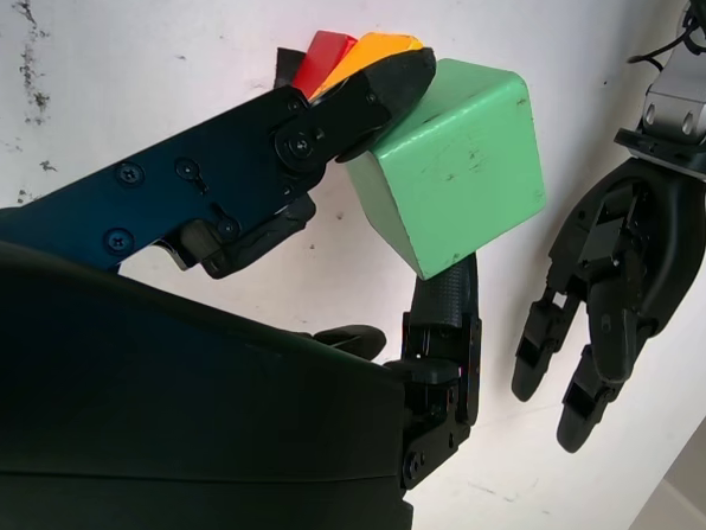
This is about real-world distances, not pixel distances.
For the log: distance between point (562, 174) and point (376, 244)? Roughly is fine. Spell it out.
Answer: six inches
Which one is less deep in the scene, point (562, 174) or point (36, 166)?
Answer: point (36, 166)
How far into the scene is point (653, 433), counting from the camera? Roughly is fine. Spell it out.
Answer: twenty-four inches
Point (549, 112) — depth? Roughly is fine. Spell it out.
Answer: twelve inches
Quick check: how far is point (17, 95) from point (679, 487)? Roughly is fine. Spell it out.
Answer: sixty-nine inches
